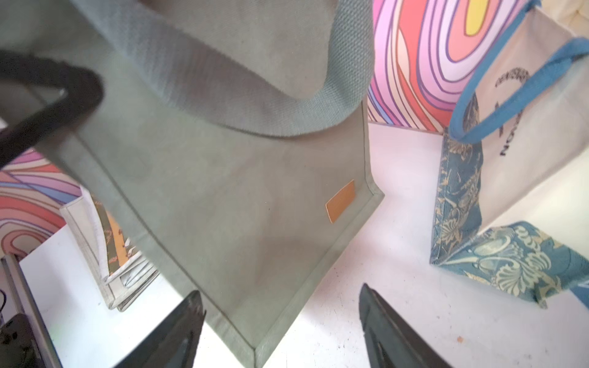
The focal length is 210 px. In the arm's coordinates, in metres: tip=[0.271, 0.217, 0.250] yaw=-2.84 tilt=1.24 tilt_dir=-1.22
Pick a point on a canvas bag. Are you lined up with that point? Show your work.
Canvas bag: pixel (512, 219)
Where the gripper would land if it went straight down: (314, 365)
Gap right in the image ~ 0.223 m
Gap up in the image ~ 0.098 m
Image right, in the arm's axes = (cos(yaw), sin(yaw)) = (cos(-2.84), sin(-2.84)) = (-0.955, -0.297)
Image up, in the arm's axes = (-sin(yaw), cos(yaw)) = (0.297, -0.955)
Move = gap right * image right + gap up * image up = 0.223 * (-0.955, -0.297) + 0.098 * (0.297, -0.955) = (-0.184, -0.160) m
Goal = tip + move = (0.271, 0.217) + (-0.184, -0.160) = (0.087, 0.057) m
Distance to move = sqrt((-0.184)**2 + (-0.160)**2) = 0.244 m
Lined up (within 0.02 m)? 0.244 >= 0.02, so no
